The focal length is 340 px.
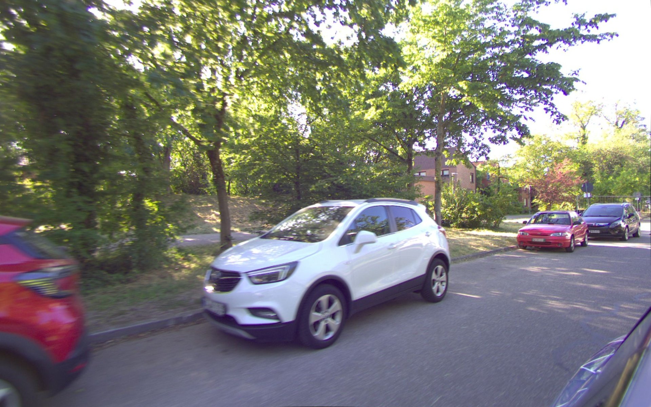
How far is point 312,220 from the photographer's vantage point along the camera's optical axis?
182 inches

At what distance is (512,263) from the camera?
8.92 meters

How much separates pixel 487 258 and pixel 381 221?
21.3 ft

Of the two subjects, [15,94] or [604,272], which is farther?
[604,272]

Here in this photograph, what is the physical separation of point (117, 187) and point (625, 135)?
167 ft

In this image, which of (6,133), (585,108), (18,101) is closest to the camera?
(18,101)

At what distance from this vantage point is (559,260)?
30.0ft

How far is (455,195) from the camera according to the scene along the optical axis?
1993 cm

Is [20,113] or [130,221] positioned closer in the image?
[20,113]

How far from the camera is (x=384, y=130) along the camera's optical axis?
18.2 meters

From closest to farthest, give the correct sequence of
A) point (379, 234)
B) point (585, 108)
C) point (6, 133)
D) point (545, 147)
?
point (379, 234)
point (6, 133)
point (545, 147)
point (585, 108)

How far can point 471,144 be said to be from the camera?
57.5 ft

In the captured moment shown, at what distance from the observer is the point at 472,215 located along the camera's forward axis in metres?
18.6

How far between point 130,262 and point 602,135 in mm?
44385

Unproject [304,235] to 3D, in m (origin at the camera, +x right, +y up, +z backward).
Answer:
(-0.21, -0.45, -4.33)

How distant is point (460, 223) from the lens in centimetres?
1942

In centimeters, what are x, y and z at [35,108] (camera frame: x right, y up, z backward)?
(-419, 129, -493)

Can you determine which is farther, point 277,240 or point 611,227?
point 611,227

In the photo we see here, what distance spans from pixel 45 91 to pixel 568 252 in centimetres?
1400

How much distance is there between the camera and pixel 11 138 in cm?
536

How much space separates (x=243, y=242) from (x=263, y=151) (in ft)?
28.8

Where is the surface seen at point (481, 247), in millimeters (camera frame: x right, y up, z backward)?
(5421, -1564, -11357)

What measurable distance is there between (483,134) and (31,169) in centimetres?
1771
